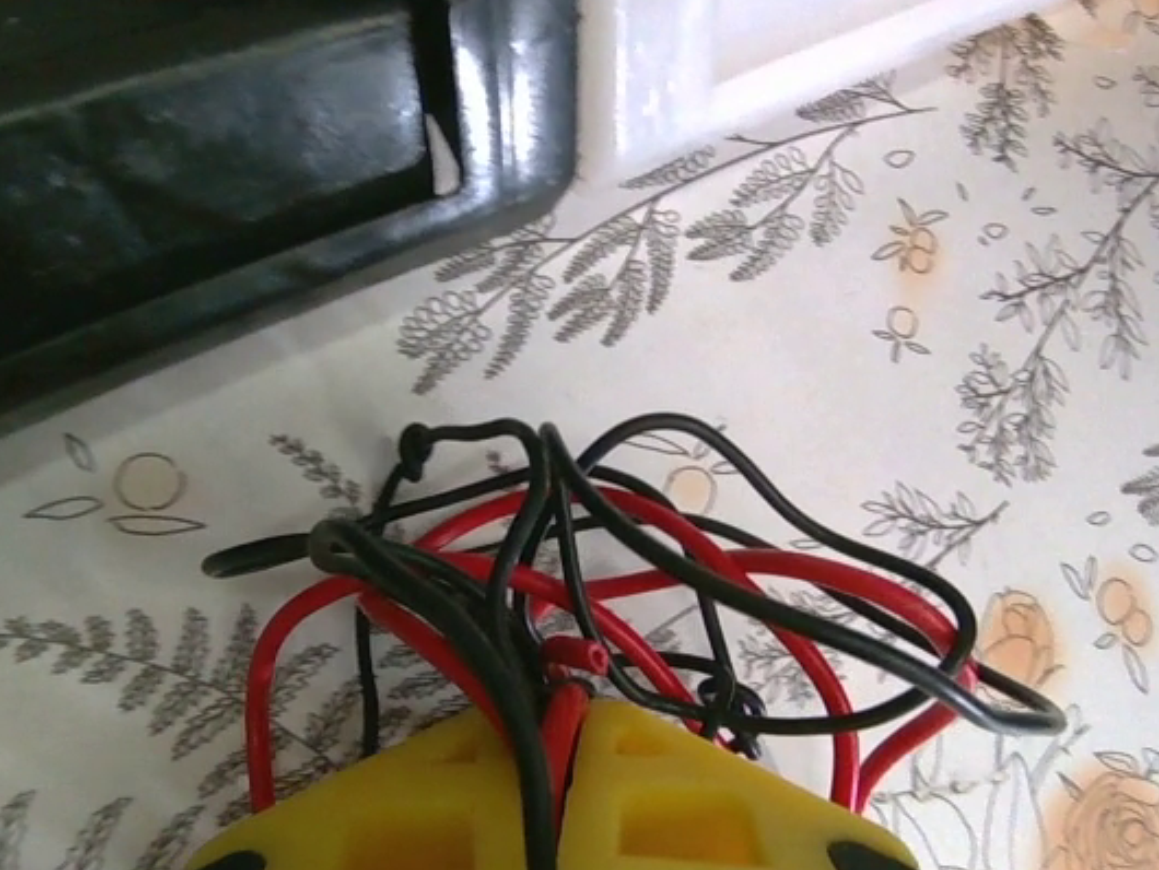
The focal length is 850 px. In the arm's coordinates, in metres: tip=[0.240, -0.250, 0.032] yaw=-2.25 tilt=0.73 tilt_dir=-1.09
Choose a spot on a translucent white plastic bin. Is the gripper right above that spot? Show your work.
Translucent white plastic bin: at (722, 18)
Going straight down, the gripper lands at: (495, 732)
Error right in the image ≈ 0.011 m
Error up in the image ≈ 0.074 m
Image right, in the arm's axes = (cos(yaw), sin(yaw)) = (cos(-2.25), sin(-2.25)) = (-0.628, -0.778)
Image up, in the arm's axes = (-sin(yaw), cos(yaw)) = (0.778, -0.628)
Move = error right × image right + error up × image up = 0.011 × (-0.628, -0.778) + 0.074 × (0.778, -0.628) = (0.051, -0.055) m
Goal = tip + move = (0.240, -0.250) + (0.051, -0.055) = (0.291, -0.305) m
Distance to move = √(0.051² + (-0.055)²) = 0.075 m
Lined up (within 0.02 m)? 0.075 ≥ 0.02, so no
